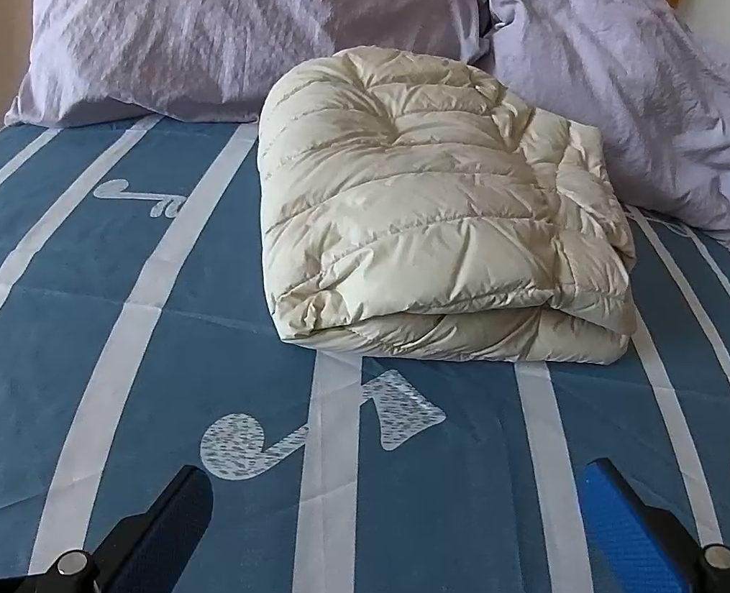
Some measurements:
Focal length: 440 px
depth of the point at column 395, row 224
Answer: roughly 230mm
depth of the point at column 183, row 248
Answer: roughly 294mm
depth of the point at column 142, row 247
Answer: roughly 288mm
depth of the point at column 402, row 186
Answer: roughly 242mm
